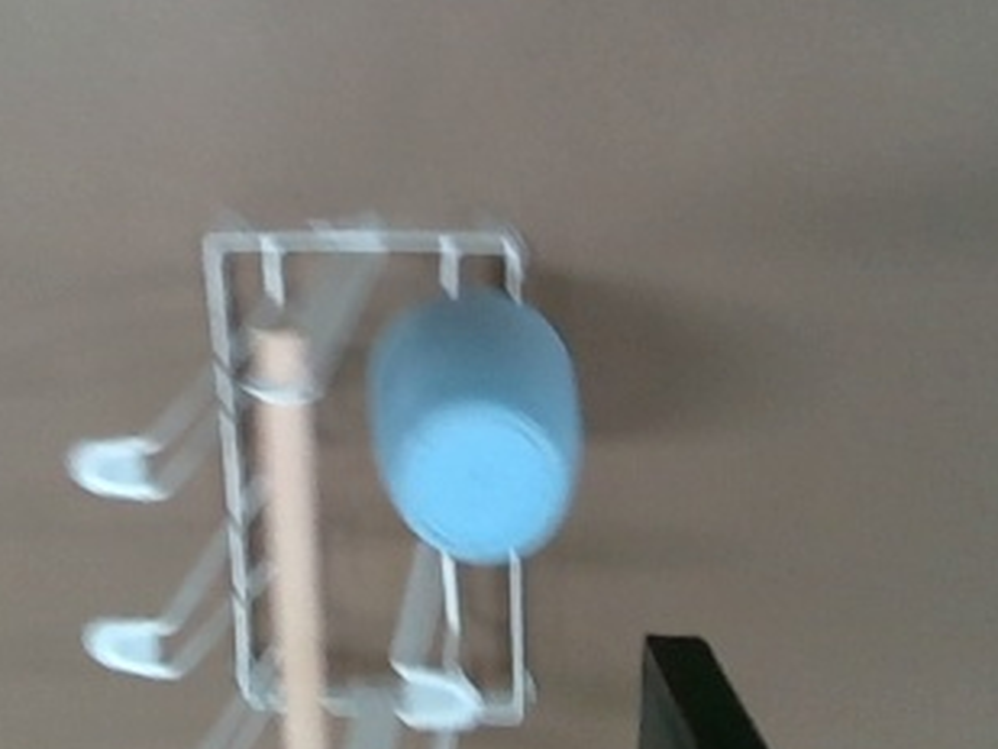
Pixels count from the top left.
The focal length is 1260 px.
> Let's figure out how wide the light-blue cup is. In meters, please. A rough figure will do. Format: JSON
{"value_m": 0.07}
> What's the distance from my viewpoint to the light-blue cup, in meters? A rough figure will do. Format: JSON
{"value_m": 0.40}
